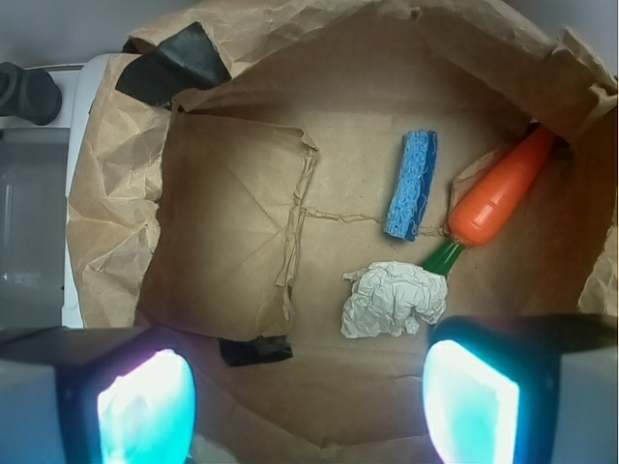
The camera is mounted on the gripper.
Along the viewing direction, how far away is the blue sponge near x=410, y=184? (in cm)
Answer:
The camera is 19.1 cm from the blue sponge near x=410, y=184.
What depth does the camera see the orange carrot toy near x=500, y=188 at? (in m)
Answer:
Close to 0.187 m.
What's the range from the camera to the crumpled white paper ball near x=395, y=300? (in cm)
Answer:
I'd estimate 18.0 cm.
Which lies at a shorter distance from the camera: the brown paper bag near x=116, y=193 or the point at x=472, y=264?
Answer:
The brown paper bag near x=116, y=193, by the look of it.
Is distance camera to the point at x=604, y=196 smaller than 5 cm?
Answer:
Nope
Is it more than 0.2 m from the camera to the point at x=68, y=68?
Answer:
Yep
